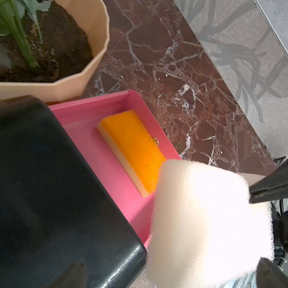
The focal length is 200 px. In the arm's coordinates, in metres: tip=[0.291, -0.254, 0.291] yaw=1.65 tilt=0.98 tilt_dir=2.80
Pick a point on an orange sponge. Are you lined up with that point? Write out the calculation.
Orange sponge: at (134, 147)
Going straight down, the gripper lands at: (152, 265)
Error right in the image ≈ 0.031 m (measured in the arm's xy plane; from this camera angle, the point appears left of the landing spot)
Error up in the image ≈ 0.131 m
Image right, in the arm's axes = (cos(yaw), sin(yaw)) = (cos(1.65), sin(1.65)) = (-0.079, 0.997)
Image up, in the arm's axes = (-sin(yaw), cos(yaw)) = (-0.997, -0.079)
Move = error right × image right + error up × image up = 0.031 × (-0.079, 0.997) + 0.131 × (-0.997, -0.079) = (-0.133, 0.021) m
New position = tip + move = (0.291, -0.254) + (-0.133, 0.021) = (0.158, -0.233) m
Length of the move = √((-0.133)² + 0.021²) = 0.135 m
Lined up (within 0.02 m)? 0.135 ≥ 0.02, so no
